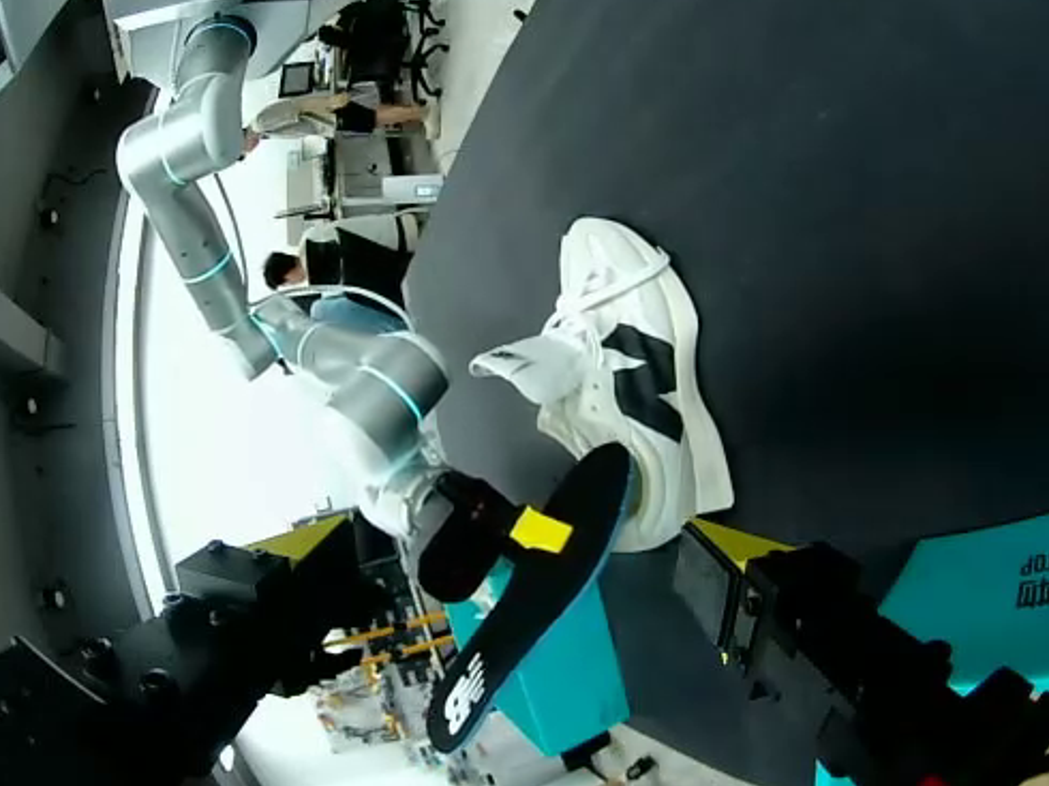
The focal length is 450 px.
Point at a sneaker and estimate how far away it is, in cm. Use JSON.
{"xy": [611, 375], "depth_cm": 33.0}
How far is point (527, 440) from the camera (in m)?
0.658
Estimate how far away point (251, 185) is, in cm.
327.6
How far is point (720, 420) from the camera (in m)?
0.338
